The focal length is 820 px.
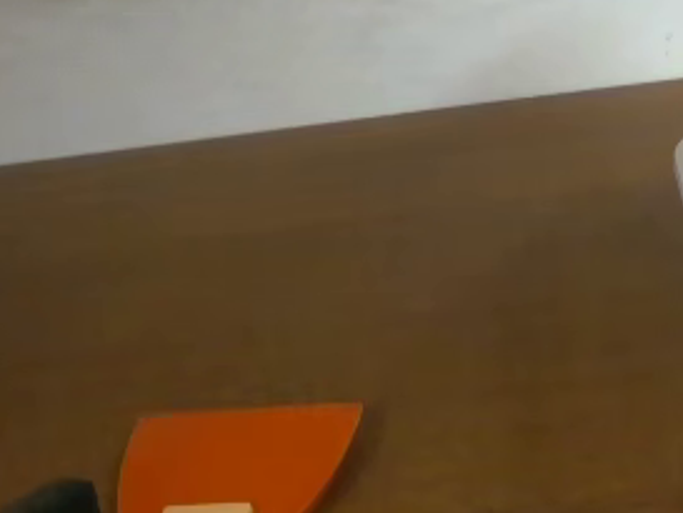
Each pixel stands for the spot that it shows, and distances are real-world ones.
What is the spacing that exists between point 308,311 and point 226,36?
0.866 feet

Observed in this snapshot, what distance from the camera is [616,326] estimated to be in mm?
364

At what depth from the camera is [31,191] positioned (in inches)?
25.00

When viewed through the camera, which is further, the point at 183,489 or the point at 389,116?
the point at 389,116

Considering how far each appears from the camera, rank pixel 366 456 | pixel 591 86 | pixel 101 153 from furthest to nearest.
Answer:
pixel 101 153, pixel 591 86, pixel 366 456

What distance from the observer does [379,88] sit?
61.2cm

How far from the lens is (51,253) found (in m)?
0.55

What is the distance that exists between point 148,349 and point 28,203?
0.23m

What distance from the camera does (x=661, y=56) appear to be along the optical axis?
0.57 metres

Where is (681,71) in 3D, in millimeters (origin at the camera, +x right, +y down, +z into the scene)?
(254, -139, 572)

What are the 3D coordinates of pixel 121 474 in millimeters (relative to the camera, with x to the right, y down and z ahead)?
(-84, 86, 344)

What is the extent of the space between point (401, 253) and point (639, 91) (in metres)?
0.25

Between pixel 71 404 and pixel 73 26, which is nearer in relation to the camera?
pixel 71 404

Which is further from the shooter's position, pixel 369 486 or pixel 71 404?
pixel 71 404

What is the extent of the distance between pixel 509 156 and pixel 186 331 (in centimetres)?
23.2

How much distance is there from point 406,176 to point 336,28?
0.442ft

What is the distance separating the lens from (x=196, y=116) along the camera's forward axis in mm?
643

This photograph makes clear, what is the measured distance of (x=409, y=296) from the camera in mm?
423

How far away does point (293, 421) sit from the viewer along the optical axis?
13.49 inches

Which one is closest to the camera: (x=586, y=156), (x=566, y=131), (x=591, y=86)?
(x=586, y=156)

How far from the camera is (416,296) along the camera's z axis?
422 millimetres

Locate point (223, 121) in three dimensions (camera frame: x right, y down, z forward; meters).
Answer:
(-0.086, -0.103, 0.642)

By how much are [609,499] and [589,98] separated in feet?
1.20
